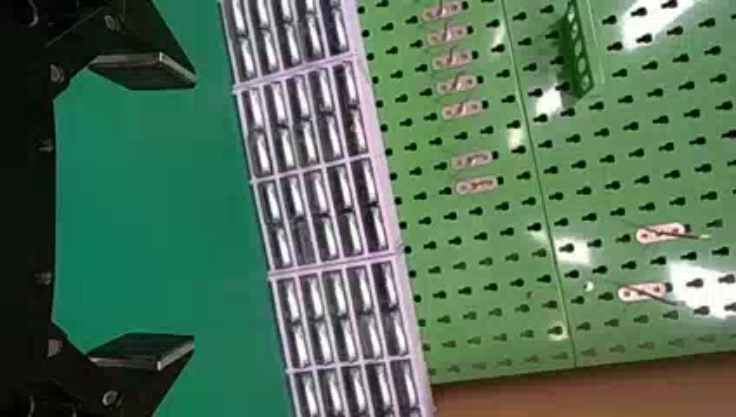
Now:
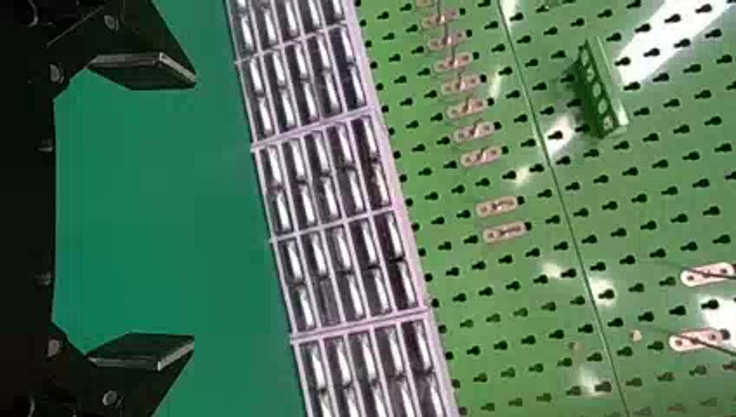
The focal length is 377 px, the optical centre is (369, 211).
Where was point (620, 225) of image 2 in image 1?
[586, 183]
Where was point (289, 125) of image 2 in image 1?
[271, 68]
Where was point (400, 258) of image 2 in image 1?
[373, 203]
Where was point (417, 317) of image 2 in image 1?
[386, 259]
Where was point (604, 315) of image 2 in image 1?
[563, 267]
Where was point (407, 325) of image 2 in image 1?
[376, 266]
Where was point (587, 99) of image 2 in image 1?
[569, 57]
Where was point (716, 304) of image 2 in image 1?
[664, 261]
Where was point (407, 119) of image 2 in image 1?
[391, 68]
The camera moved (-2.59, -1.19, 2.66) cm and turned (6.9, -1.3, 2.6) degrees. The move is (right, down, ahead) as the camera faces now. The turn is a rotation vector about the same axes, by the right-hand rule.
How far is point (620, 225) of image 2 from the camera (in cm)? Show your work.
Same point in image 1: (586, 183)
Lens distortion: small
With the camera's turn undone = (586, 183) rotated by (-6.9, 1.3, -2.6) degrees = (596, 218)
Shift in x = 596 − 620 = -24 px
Pixels from centre = 596 − 369 = 227 px
Depth = (focal length × move right − pixels from centre × move ahead) ÷ shift = (377 × (-2.59) − 227 × 2.66) ÷ (-24) = (-976.43 − 603.82) ÷ (-24) = -1580.25 ÷ (-24) = 65.8 cm
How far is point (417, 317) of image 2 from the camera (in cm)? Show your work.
Same point in image 1: (386, 259)
Lens distortion: small
With the camera's turn undone = (386, 259) rotated by (-6.9, 1.3, -2.6) degrees = (398, 305)
Shift in x = 398 − 417 = -19 px
Pixels from centre = 398 − 369 = 29 px
Depth = (focal length × move right − pixels from centre × move ahead) ÷ shift = (377 × (-2.59) − 29 × 2.66) ÷ (-19) = (-976.43 − 77.14) ÷ (-19) = -1053.57 ÷ (-19) = 55.5 cm
